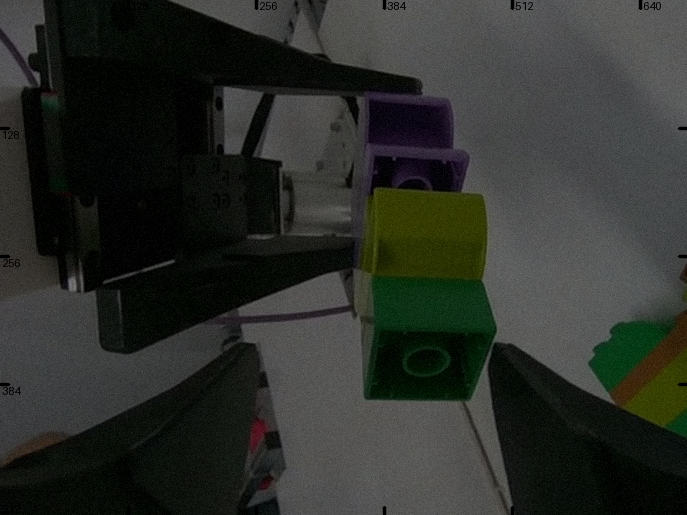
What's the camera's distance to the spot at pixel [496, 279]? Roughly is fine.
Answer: 39 centimetres.
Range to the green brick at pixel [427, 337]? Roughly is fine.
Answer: 14 centimetres.
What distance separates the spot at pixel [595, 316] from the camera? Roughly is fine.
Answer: 31 centimetres.
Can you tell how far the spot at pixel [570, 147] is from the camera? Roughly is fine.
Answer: 33 centimetres.
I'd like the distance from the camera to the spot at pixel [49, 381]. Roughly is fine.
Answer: 139 centimetres.
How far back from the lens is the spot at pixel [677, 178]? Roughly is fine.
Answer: 26 centimetres.
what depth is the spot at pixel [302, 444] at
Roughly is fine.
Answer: 80 centimetres.
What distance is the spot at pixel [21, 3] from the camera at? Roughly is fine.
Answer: 70 centimetres.
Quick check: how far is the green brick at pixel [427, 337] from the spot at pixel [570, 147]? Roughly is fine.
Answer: 23 centimetres.
